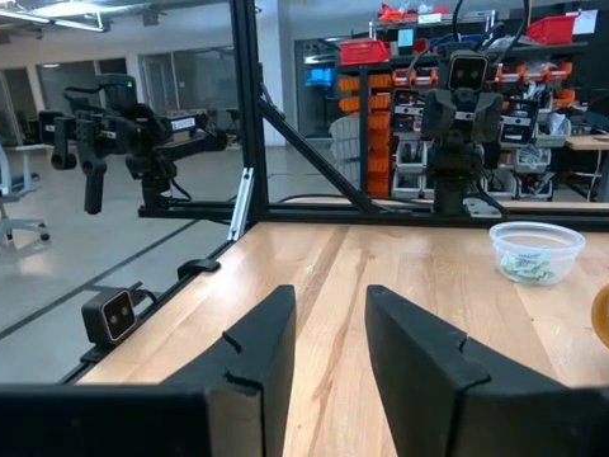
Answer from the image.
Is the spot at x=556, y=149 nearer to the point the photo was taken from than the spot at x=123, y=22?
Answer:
Yes.
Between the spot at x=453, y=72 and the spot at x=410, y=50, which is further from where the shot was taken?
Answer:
spot at x=410, y=50
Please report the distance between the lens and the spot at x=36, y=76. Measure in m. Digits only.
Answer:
4.94
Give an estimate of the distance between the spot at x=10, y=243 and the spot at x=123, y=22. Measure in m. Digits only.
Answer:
3.18
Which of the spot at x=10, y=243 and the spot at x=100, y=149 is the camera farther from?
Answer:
spot at x=10, y=243
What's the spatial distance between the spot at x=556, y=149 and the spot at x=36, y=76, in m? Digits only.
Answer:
5.62
